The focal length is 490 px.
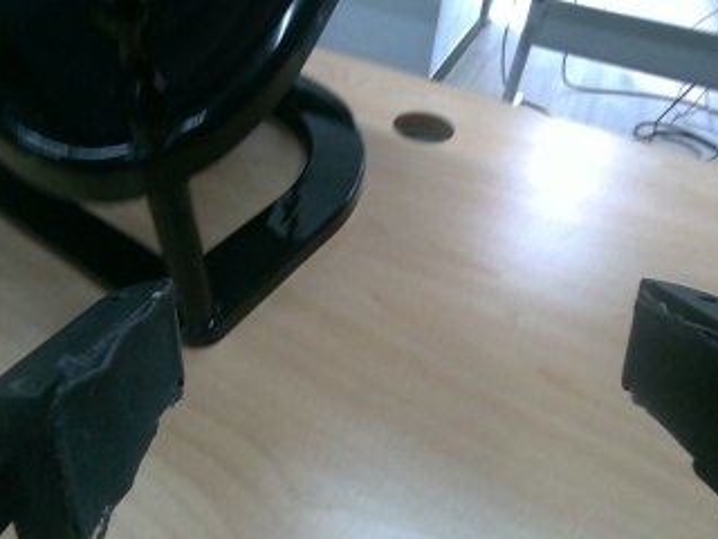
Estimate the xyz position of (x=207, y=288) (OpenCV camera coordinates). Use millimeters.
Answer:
(-71, 9, 227)

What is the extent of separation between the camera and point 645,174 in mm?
374

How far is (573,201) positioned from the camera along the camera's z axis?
34.1 centimetres

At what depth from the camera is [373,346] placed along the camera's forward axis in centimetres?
24.2

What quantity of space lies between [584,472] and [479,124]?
0.931ft

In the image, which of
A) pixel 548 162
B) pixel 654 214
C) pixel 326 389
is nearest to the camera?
pixel 326 389

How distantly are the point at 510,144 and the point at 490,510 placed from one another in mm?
281

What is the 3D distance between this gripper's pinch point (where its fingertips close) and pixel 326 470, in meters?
0.115

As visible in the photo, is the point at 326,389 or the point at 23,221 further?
the point at 23,221

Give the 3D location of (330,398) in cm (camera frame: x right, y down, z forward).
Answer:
(-1.3, 5.8, 22.0)

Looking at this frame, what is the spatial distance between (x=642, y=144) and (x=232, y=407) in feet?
1.272

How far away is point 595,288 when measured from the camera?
0.285 metres

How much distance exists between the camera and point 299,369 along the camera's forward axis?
0.229 meters

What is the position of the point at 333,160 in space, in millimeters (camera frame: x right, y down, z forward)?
(-17, -73, 327)

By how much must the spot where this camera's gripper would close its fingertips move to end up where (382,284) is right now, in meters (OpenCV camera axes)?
(0.004, 0.000, 0.159)

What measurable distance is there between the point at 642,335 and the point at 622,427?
170 mm

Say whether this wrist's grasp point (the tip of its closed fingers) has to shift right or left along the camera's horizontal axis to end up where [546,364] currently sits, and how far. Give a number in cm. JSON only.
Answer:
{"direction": "right", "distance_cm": 8.5}

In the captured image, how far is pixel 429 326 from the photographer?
254mm

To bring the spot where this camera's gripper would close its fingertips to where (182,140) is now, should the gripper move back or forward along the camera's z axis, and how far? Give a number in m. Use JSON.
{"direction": "forward", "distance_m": 0.051}

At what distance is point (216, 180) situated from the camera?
31.7cm

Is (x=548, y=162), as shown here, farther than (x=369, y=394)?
Yes

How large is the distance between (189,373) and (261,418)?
0.134ft

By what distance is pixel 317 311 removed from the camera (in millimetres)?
254

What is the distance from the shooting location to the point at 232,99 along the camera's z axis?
166 mm

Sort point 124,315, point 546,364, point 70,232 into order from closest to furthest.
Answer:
point 124,315, point 546,364, point 70,232

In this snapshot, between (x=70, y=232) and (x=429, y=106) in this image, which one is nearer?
(x=70, y=232)

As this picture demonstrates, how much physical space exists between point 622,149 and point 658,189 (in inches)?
2.12
